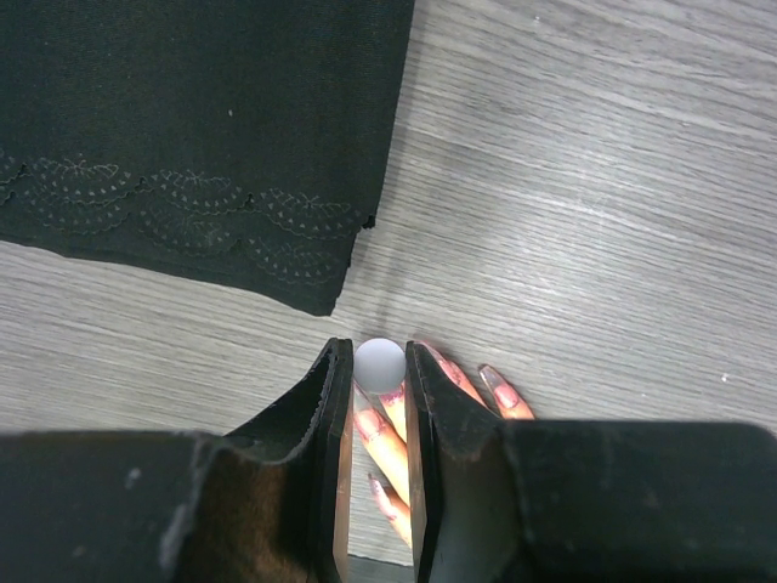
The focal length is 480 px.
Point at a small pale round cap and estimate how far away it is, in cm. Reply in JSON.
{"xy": [379, 358], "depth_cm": 13.7}
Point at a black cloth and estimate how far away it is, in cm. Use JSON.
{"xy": [198, 140], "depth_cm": 14.4}
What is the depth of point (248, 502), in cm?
4.5
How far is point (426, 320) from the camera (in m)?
0.187
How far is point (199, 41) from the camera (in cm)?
13.2
